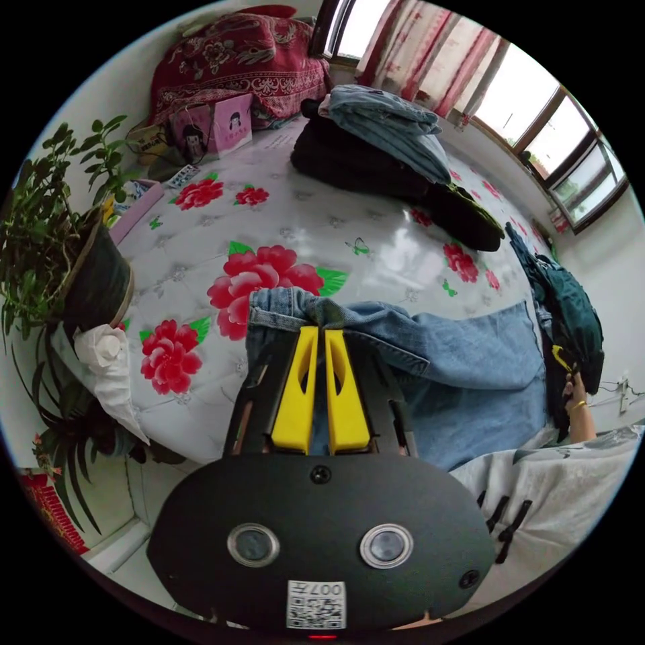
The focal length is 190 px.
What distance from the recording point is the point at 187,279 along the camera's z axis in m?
0.302

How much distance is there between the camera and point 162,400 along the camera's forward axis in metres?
0.235

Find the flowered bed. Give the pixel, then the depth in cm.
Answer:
[376,228], 41.9 cm

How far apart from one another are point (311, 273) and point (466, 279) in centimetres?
44.5

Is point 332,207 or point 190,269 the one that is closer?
point 190,269

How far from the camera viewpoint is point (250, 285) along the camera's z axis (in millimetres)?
320

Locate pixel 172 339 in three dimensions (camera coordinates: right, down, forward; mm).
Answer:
(-269, 21, 270)

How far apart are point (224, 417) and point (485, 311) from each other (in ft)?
2.198

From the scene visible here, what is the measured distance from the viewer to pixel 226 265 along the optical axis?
1.058 feet

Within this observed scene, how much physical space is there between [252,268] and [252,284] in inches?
1.37

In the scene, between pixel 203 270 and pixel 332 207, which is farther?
pixel 332 207

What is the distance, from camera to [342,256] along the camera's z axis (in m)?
0.373

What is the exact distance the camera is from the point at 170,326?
0.275 m

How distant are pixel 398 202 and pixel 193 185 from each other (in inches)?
24.05

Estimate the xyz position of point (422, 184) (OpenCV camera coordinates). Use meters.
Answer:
(0.279, -0.407, 0.402)

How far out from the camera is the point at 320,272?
35.2 cm

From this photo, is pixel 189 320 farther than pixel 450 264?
No

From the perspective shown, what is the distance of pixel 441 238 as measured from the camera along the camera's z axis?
18.47 inches
